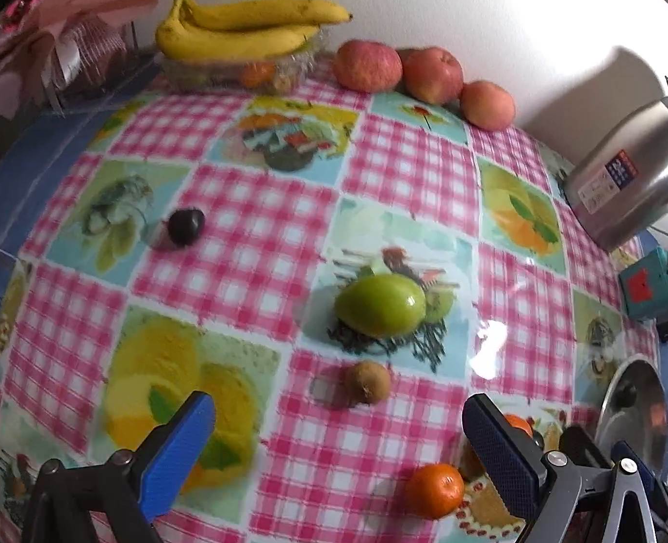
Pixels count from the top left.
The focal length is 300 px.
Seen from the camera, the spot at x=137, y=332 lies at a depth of 0.163 metres.
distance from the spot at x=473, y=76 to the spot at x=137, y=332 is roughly 0.463 metres
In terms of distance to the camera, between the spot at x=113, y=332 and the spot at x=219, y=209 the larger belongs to the spot at x=219, y=209.
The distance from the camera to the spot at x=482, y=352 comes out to 0.190 metres.
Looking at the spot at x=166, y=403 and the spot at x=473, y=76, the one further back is the spot at x=473, y=76.
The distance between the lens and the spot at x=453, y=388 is 0.177 metres.
